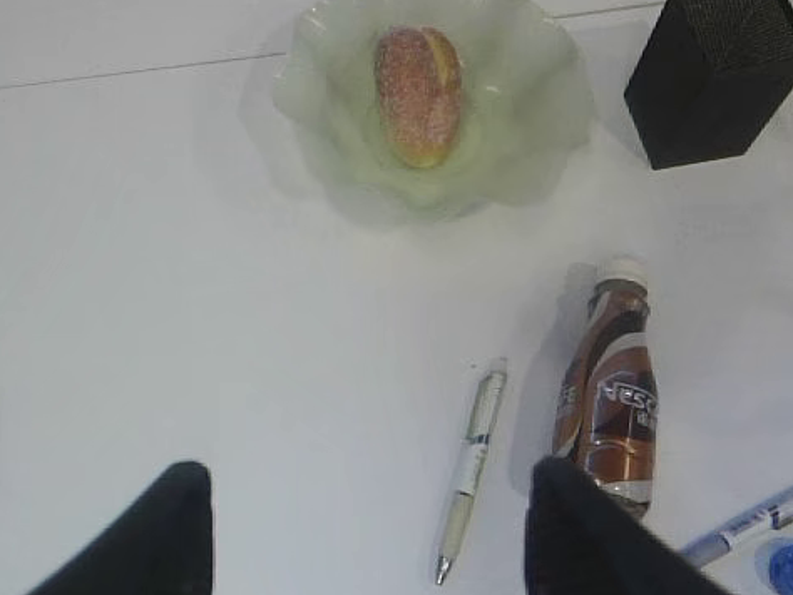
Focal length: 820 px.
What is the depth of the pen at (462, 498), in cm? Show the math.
Real size ≈ 14.9 cm
Opposite edges: (440, 584), (498, 358)
Size in the image = √((498 - 440)² + (584 - 358)²) = 233 px
Distance from the camera = focal length × real size / size in the image = 820 × 14.9 / 233 = 52.4 cm
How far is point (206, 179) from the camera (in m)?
0.604
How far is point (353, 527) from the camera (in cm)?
50.1
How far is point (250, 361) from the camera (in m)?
0.546
